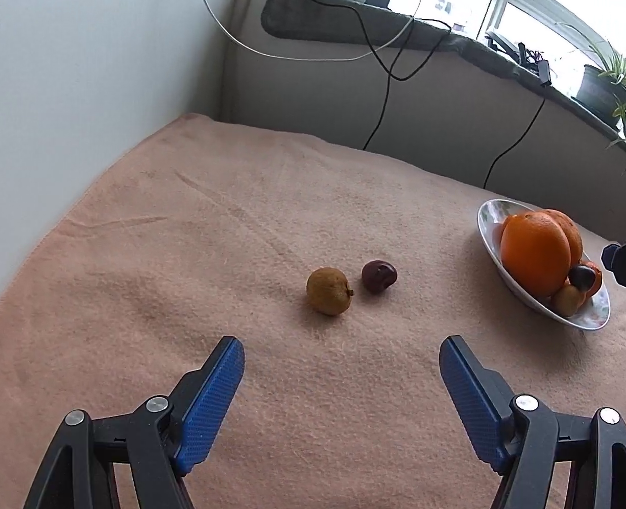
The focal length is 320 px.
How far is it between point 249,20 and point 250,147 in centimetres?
26.5

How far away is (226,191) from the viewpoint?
0.869ft

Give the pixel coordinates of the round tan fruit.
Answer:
(328, 290)

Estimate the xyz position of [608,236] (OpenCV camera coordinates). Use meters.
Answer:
(0.772, -0.050, 0.550)

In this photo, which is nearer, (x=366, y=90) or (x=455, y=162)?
(x=366, y=90)

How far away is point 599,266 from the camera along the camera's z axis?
0.322 metres

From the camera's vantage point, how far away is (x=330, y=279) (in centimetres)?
18.7

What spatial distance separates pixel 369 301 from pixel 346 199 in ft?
0.387

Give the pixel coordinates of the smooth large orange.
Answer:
(534, 254)

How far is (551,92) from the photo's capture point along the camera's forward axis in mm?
384

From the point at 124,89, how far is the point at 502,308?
15.43 inches

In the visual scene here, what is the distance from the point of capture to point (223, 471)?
0.374 feet

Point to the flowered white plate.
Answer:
(494, 244)

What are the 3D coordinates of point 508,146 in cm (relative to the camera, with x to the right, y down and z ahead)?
(34.8, -19.8, 46.2)

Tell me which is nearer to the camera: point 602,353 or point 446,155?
point 602,353

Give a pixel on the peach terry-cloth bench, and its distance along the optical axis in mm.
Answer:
(195, 234), 222 mm

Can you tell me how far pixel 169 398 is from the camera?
7.6 centimetres

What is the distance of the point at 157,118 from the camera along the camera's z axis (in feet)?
1.014

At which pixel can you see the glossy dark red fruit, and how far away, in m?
[378, 276], 0.209 m

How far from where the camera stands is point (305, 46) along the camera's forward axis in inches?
16.30

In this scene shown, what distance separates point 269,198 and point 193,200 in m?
0.067

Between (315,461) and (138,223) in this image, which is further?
(138,223)
